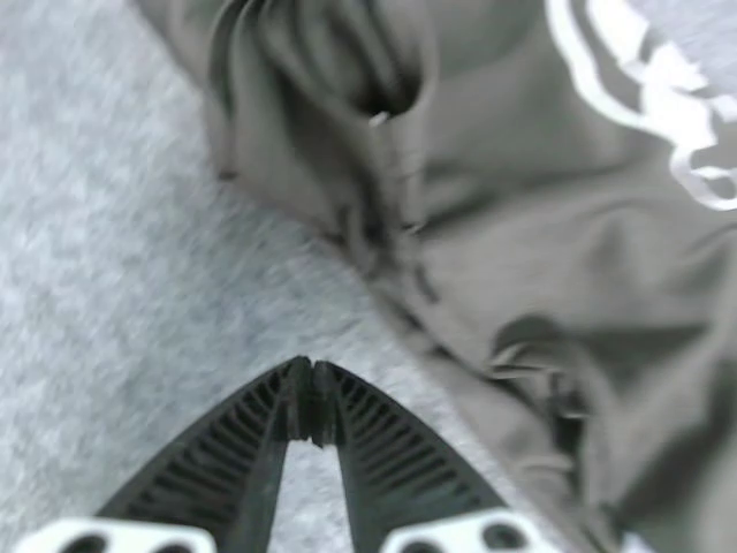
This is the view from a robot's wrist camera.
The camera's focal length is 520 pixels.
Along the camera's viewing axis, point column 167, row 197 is 17.6 cm out.
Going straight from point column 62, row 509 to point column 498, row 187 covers 16.9 cm.
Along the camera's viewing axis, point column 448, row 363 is 17.0 cm out.
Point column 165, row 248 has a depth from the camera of 17.2 cm.
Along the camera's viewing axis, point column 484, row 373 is 16.7 cm out.
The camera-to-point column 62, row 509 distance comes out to 15.5 cm.
